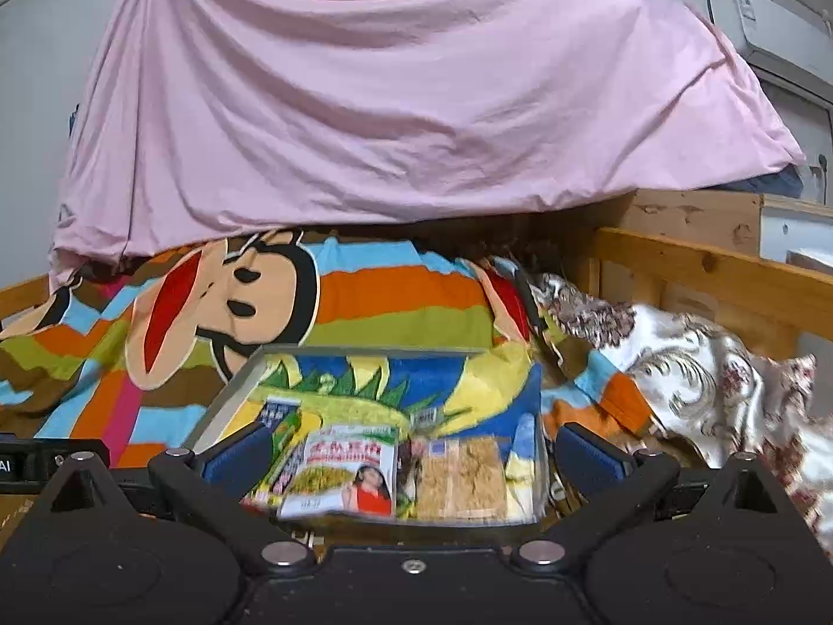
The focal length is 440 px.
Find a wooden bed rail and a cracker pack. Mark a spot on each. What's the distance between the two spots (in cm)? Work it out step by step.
Wooden bed rail: pixel (731, 280), depth ≈ 39.4 cm
Cracker pack: pixel (461, 476), depth ≈ 36.3 cm
Difference across the image ≈ 35.9 cm
Depth difference = 39.4 - 36.3 = 3.1 cm
Straight-line distance = √(difference across the image² + depth difference²) = √(35.9² + 3.1²) = 36.0 cm
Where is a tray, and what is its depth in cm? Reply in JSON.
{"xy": [232, 395], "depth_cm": 50.1}
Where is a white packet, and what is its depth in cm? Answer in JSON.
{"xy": [345, 471], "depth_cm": 35.8}
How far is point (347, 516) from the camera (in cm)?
30.7
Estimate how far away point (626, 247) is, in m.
0.625
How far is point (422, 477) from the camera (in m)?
0.368
